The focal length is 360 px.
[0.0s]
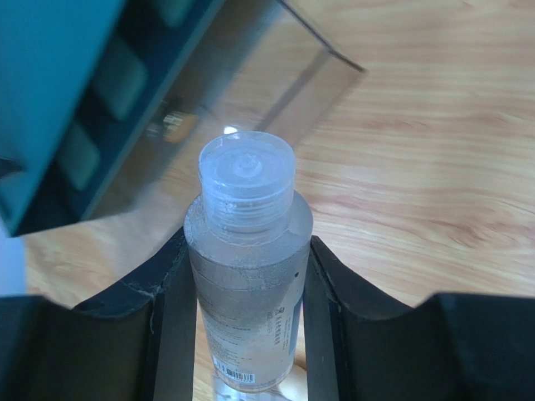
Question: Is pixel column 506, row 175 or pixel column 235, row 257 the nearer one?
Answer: pixel column 235, row 257

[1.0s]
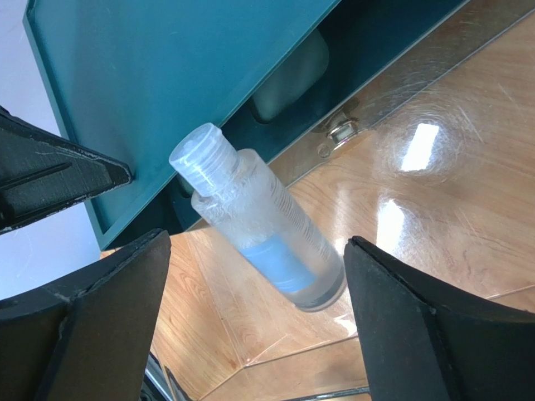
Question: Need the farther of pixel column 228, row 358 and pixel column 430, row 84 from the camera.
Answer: pixel column 228, row 358

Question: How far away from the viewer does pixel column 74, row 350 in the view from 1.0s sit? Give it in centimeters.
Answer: 7.5

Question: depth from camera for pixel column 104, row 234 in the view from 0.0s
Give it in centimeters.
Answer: 52.7

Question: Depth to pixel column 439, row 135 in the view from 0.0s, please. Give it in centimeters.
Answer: 29.3

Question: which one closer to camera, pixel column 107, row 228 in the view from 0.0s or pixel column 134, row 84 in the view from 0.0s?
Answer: pixel column 134, row 84 in the view from 0.0s

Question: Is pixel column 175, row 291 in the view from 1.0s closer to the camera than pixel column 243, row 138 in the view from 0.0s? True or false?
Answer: false

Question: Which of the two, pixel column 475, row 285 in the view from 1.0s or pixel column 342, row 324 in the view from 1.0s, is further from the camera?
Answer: pixel column 342, row 324 in the view from 1.0s

